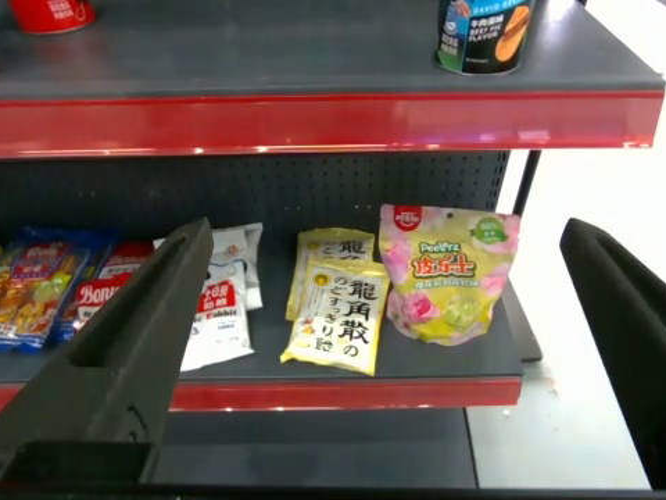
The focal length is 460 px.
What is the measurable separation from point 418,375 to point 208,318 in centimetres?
31.8

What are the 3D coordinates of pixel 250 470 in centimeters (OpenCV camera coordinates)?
(-18.3, 49.0, 101.6)

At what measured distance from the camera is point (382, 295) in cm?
73.6

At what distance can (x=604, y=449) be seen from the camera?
1130 millimetres

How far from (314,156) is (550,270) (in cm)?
113.3

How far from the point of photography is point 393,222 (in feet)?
1.98

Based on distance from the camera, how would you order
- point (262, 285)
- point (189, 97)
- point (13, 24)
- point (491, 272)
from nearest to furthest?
1. point (189, 97)
2. point (13, 24)
3. point (491, 272)
4. point (262, 285)

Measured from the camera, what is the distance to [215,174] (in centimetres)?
77.2

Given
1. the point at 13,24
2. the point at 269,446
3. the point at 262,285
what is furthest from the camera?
the point at 269,446

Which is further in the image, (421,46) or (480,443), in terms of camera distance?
(480,443)

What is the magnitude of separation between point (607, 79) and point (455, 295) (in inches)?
13.67

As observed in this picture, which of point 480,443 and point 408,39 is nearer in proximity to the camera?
point 408,39

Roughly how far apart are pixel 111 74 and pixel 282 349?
1.405ft

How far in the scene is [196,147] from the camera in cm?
38.4

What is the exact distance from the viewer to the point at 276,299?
74.7 cm

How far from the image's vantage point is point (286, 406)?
25.59 inches

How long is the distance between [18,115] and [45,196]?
0.49 meters

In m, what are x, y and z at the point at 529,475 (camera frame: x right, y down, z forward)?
(0.480, 0.552, 1.091)

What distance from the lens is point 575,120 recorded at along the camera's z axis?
371 millimetres

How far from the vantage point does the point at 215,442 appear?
105.2 centimetres

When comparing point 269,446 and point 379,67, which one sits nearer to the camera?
point 379,67

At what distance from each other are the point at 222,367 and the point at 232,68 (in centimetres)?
42.6

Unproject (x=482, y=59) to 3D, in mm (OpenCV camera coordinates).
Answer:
(117, -149, 351)
